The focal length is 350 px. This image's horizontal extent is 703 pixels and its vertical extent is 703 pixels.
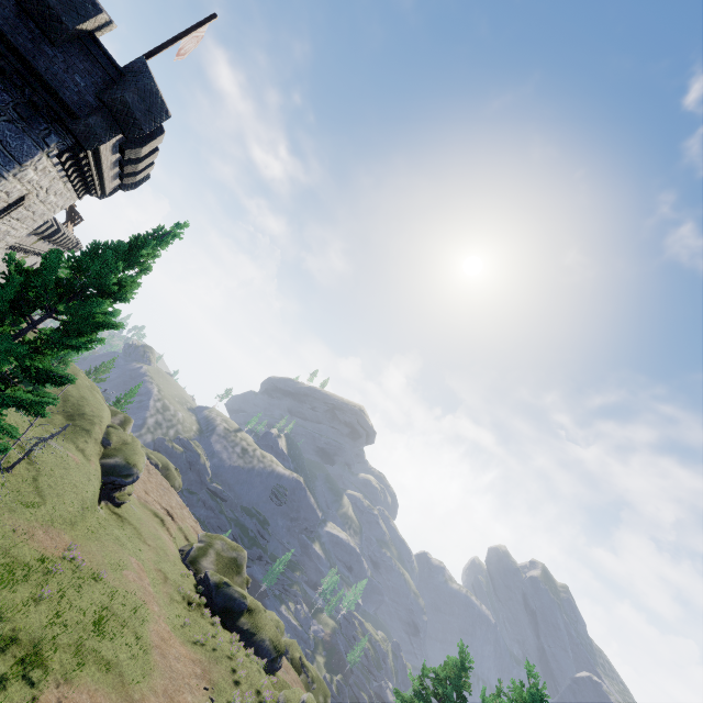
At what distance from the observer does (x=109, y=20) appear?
11359mm

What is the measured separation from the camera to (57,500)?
26.2 metres

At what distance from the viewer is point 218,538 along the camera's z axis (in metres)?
44.8

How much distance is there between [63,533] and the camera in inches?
982

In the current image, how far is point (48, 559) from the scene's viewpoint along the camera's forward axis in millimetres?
21422

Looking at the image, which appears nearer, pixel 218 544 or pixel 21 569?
pixel 21 569

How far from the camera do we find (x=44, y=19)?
33.8ft

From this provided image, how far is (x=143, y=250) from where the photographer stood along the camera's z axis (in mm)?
11250

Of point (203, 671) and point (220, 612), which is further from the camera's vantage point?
point (220, 612)

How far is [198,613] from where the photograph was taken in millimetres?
31578

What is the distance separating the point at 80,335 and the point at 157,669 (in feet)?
71.6

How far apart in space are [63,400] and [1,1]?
43830mm

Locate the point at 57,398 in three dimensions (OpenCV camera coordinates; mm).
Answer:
(-9091, 1444, 10875)

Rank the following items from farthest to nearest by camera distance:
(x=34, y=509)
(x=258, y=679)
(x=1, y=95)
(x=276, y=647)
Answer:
(x=276, y=647)
(x=258, y=679)
(x=34, y=509)
(x=1, y=95)

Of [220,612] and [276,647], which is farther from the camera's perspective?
[220,612]

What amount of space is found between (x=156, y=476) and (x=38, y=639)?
2195 inches

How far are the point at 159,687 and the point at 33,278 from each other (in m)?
23.1

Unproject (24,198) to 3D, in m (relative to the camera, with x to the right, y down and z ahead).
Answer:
(-12.53, -5.87, 13.48)

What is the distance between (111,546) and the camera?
2958 centimetres

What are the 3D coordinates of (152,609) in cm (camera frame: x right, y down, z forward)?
(-1500, 1939, 2645)

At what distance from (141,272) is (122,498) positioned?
40391 mm

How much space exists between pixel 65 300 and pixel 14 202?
679cm

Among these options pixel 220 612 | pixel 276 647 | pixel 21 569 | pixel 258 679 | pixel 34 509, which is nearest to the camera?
pixel 21 569
